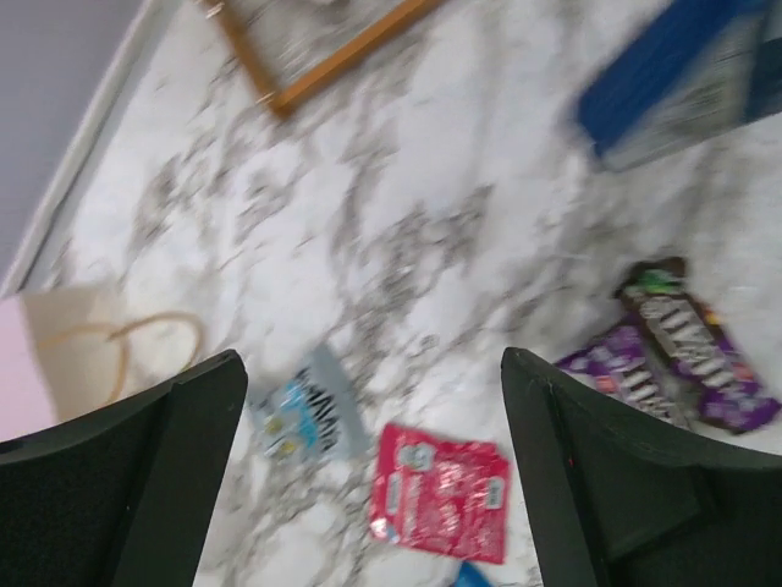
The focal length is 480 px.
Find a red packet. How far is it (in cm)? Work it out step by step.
Position in the image: (438, 489)
Edge pixels: (374, 480), (506, 507)
Size in pixels = √((506 − 374)² + (507 − 480)²) = 135 px
True size ≈ 10.1 cm
Distance from the camera = focal length × true size / size in pixels = 480 × 10.1 / 135 = 35.9 cm
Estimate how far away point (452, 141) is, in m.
0.363
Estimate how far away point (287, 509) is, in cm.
40.0
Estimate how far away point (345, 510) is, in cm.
38.7
